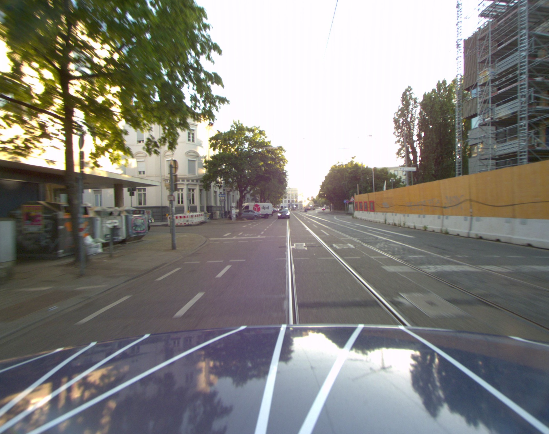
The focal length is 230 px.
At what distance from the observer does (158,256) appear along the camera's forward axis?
869 cm

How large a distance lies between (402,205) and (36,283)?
1918 cm

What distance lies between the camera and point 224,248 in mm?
10161

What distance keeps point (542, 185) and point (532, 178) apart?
415 mm

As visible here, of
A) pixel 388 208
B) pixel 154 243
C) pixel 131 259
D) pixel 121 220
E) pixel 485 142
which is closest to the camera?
pixel 131 259

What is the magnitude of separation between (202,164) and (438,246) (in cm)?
2657

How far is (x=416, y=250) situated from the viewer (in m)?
8.34

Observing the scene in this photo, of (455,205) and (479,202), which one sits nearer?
(479,202)

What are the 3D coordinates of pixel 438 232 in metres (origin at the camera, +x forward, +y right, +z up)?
(12.62, 9.44, -0.89)

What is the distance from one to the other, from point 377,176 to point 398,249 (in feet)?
115

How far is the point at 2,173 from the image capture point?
887 centimetres

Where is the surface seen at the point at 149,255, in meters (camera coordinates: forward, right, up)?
(8.77, -4.61, -1.41)

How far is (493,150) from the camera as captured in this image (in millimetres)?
21405

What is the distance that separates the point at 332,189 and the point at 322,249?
4734 cm

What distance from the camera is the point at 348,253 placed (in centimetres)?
805

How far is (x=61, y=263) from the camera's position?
7434mm

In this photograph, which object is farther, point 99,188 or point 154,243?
point 99,188

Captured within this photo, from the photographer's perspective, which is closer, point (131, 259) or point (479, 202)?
point (131, 259)

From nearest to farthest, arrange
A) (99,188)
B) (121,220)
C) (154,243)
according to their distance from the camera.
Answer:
(121,220) < (154,243) < (99,188)

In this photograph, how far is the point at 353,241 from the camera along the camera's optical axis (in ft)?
35.3

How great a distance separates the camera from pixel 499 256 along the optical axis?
23.3 feet

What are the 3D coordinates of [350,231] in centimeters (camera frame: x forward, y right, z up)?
(1508, 519, -95)

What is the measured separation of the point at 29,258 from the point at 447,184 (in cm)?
1759
